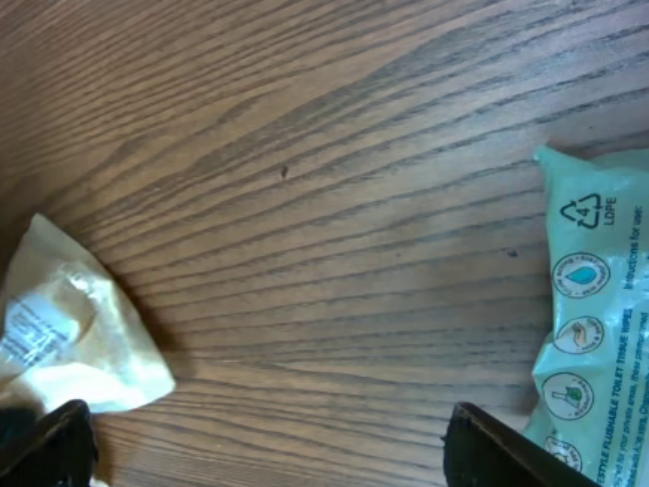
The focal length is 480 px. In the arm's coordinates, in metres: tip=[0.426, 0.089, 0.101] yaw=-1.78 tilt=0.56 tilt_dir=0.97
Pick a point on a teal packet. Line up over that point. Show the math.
Teal packet: at (639, 373)
Where the gripper would land: (409, 289)
Offset right in the picture ~ 0.068 m
Offset up in the picture ~ -0.002 m
Picture right, in the arm's axes = (cos(yaw), sin(yaw)) = (cos(-1.78), sin(-1.78)) = (-0.208, -0.978)
Picture up, in the arm's axes = (-sin(yaw), cos(yaw)) = (0.978, -0.208)
Move = offset right * picture right + offset up * picture up = 0.068 * (-0.208, -0.978) + (-0.002) * (0.978, -0.208) = (-0.016, -0.066) m
Goal = tip + move = (0.426, 0.089) + (-0.016, -0.066) = (0.410, 0.023) m
Length of the move = sqrt((-0.016)**2 + (-0.066)**2) = 0.068 m
Lined up already (within 0.02 m)? 0.068 >= 0.02, so no
